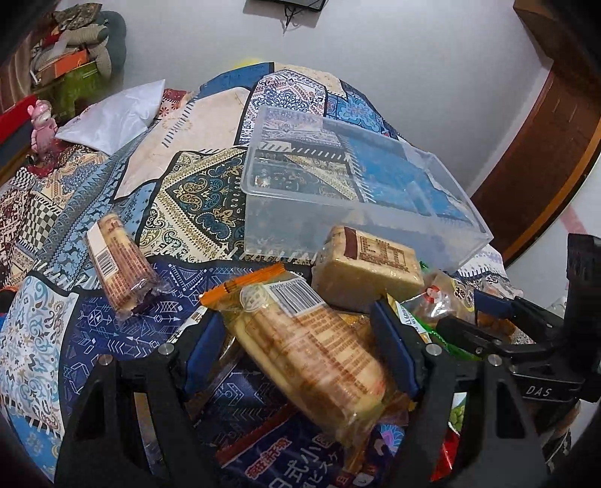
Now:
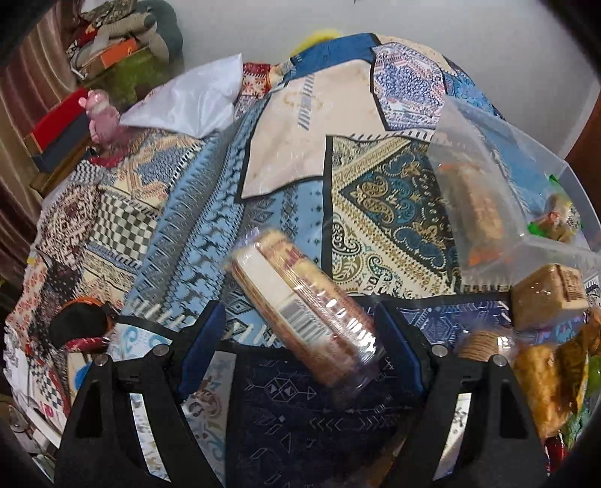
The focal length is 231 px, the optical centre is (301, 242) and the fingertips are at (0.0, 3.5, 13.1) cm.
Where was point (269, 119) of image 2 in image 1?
[147, 140]
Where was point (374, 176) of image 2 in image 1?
[197, 178]
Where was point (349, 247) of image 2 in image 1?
[155, 225]
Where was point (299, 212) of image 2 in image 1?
[136, 204]
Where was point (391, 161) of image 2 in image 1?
[218, 167]
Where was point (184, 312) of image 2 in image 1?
[60, 271]
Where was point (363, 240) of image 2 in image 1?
[169, 220]
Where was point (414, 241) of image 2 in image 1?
[209, 222]
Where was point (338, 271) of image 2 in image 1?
[143, 239]
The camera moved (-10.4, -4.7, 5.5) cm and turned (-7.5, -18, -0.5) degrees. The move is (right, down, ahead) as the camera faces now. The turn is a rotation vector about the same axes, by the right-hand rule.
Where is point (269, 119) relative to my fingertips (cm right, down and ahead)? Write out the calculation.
In image 1: (147, 140)
Lens distortion: too large to triangulate
Depth ≈ 25.1 cm
Right of the camera ≈ -3.9 cm
Down from the camera ≈ -15.0 cm
Offset = (right, down, depth) - fingertips = (-3.9, -15.0, 25.1) - (0.0, 3.5, 13.1) = (-3.9, -18.5, 12.0) cm
Between the fingers? no
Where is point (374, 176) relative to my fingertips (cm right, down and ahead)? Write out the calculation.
In image 1: (197, 178)
Lens distortion: too large to triangulate
Depth ≈ 19.4 cm
Right of the camera ≈ 6.6 cm
Down from the camera ≈ -5.9 cm
Offset = (right, down, depth) - fingertips = (6.6, -5.9, 19.4) - (0.0, 3.5, 13.1) = (6.6, -9.4, 6.3) cm
Between the fingers? no
